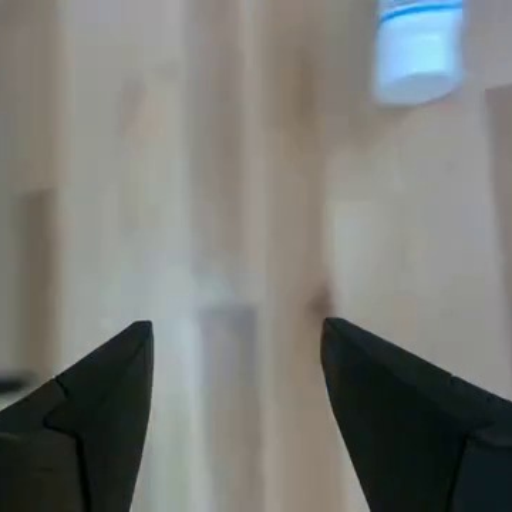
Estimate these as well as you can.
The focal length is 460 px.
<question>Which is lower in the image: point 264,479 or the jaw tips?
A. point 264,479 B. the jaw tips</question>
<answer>A. point 264,479</answer>
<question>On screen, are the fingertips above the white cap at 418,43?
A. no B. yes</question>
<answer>A. no</answer>
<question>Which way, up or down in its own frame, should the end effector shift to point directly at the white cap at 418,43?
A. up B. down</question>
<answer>A. up</answer>
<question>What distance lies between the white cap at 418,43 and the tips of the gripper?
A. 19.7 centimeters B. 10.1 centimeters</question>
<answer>A. 19.7 centimeters</answer>
